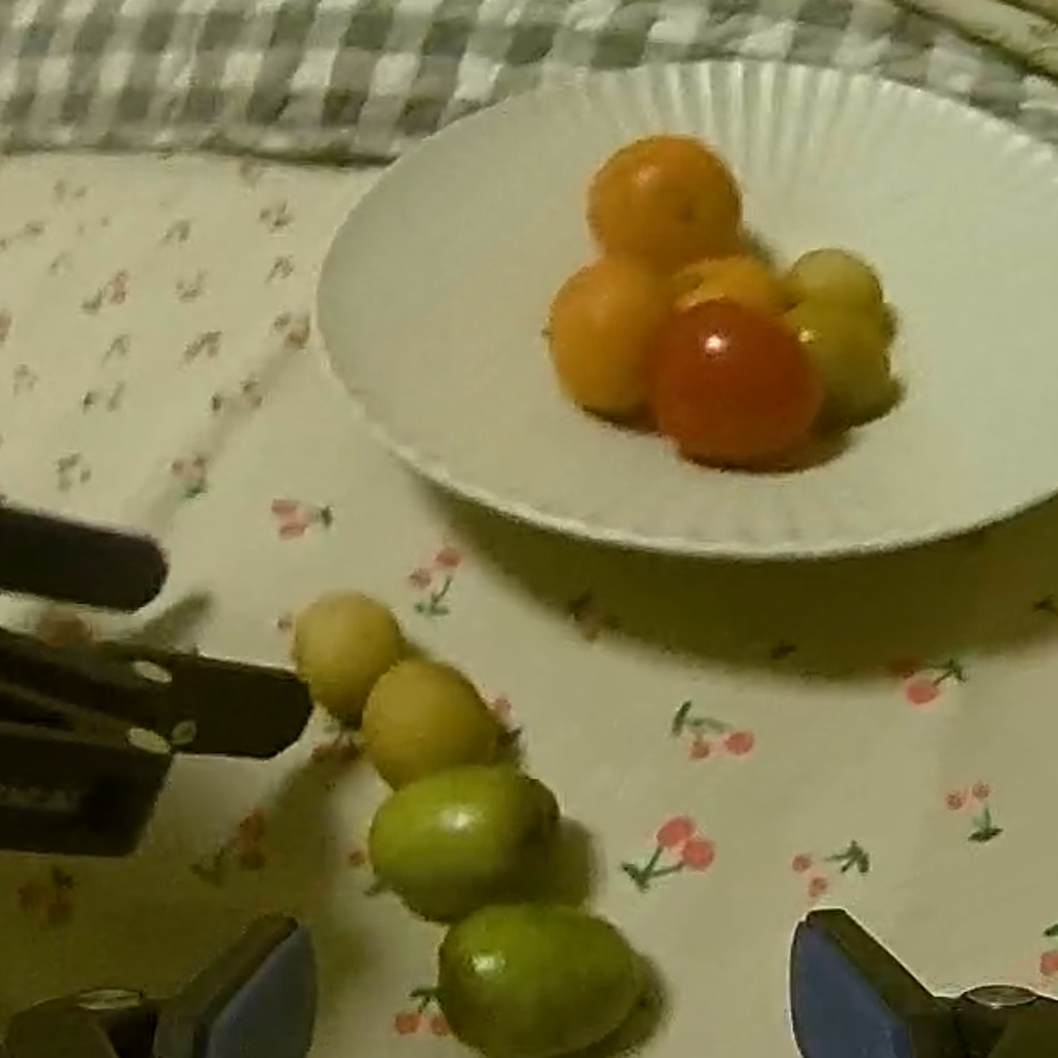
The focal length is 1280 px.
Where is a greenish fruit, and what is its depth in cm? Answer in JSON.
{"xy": [538, 984], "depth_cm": 20.3}
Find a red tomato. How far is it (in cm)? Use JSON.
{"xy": [737, 392], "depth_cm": 27.4}
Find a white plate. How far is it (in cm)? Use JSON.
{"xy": [1029, 352], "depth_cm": 29.3}
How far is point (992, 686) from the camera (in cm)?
25.8
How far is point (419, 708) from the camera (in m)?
0.24
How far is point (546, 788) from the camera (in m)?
0.23
